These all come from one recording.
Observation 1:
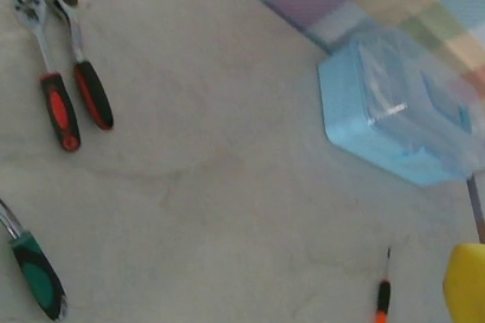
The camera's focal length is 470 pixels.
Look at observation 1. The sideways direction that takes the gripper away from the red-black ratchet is right.
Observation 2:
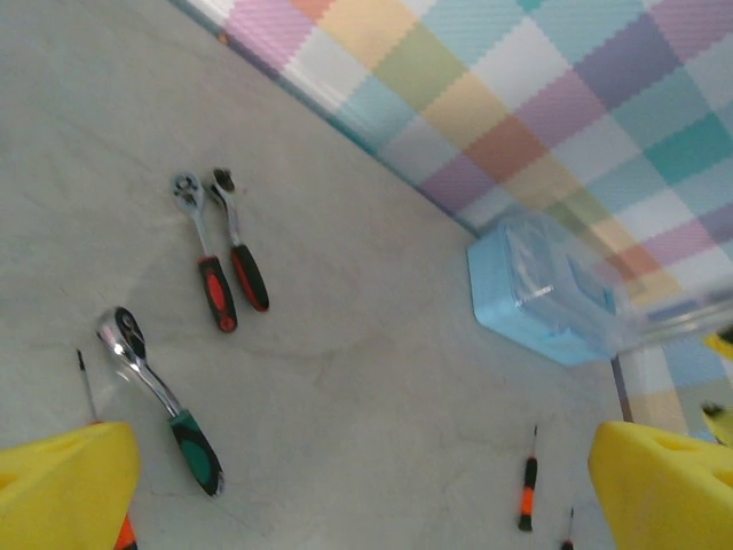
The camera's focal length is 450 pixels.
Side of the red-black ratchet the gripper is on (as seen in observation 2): right
